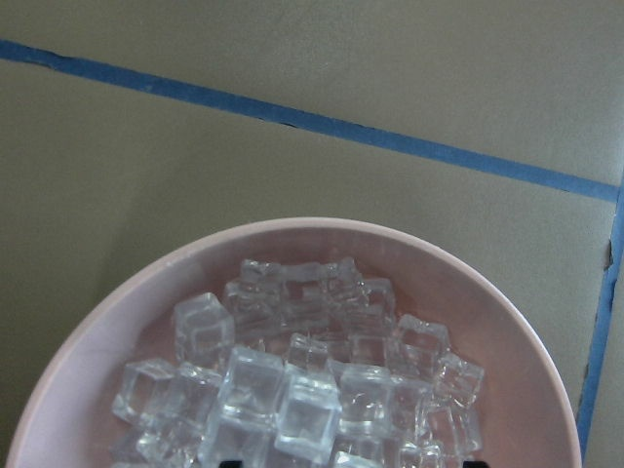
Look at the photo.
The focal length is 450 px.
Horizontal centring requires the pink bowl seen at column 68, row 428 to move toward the right.
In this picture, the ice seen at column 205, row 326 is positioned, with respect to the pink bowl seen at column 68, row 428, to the right.
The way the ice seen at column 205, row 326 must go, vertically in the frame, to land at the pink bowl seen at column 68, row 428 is down.
